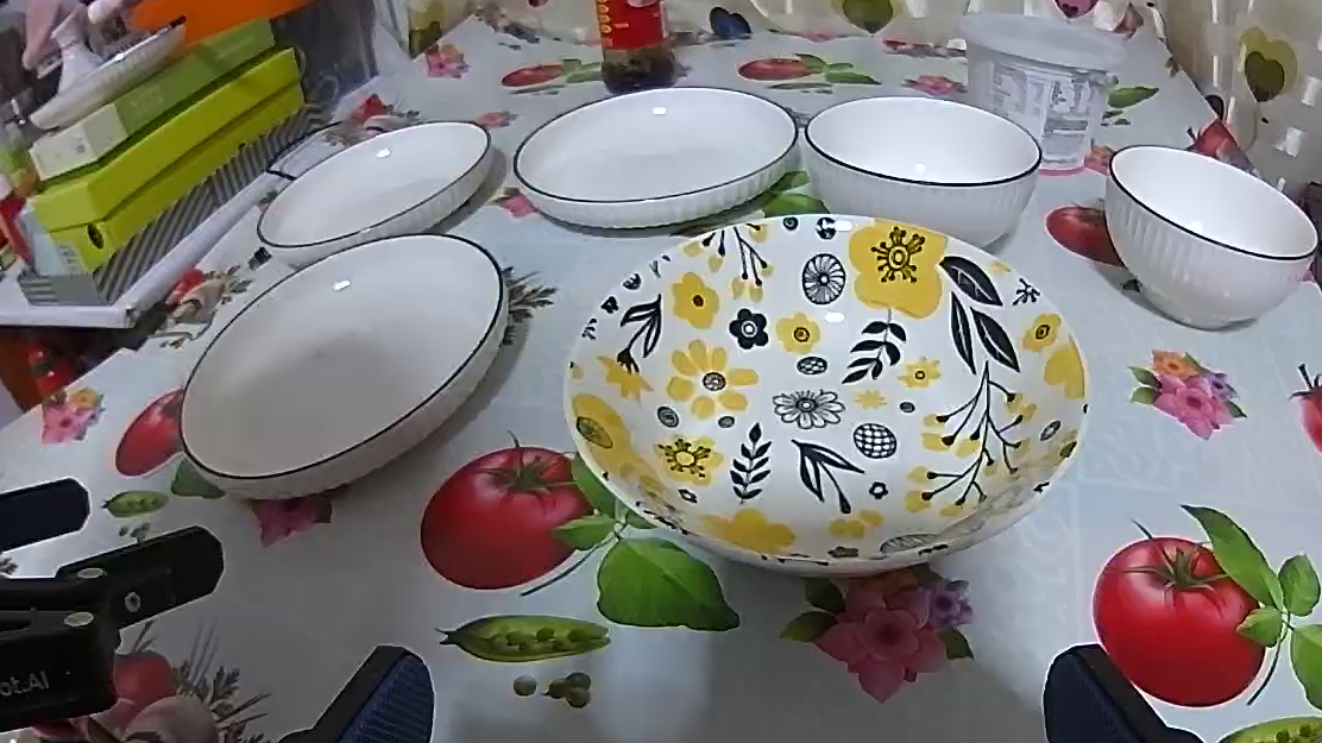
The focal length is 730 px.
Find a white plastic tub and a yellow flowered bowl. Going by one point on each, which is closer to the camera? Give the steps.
White plastic tub: at (1042, 70), depth: about 37.8 cm
Yellow flowered bowl: at (810, 392), depth: about 28.7 cm
Depths: 28.7 < 37.8
Closer: yellow flowered bowl
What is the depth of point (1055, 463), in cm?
20.2
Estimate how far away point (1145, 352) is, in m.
0.31
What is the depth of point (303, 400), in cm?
31.2
